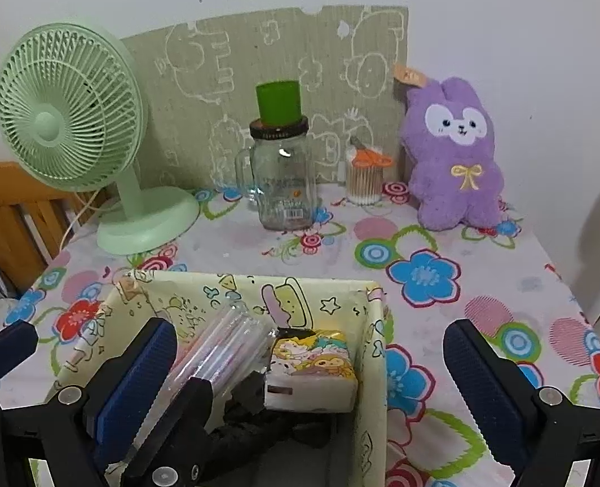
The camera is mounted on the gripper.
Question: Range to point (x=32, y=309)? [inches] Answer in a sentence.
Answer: The estimated depth of point (x=32, y=309) from the camera is 14.0 in.

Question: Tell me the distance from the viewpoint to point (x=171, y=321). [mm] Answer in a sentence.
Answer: The estimated depth of point (x=171, y=321) from the camera is 271 mm.

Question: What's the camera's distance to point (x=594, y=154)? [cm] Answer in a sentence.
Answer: From the viewpoint of this photo, point (x=594, y=154) is 47.9 cm away.

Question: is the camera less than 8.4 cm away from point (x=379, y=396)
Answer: no

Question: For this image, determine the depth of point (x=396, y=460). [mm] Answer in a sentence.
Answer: Point (x=396, y=460) has a depth from the camera of 207 mm.

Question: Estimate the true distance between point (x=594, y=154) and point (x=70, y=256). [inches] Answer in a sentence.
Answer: Taking depth into account, point (x=594, y=154) and point (x=70, y=256) are 37.2 in apart.

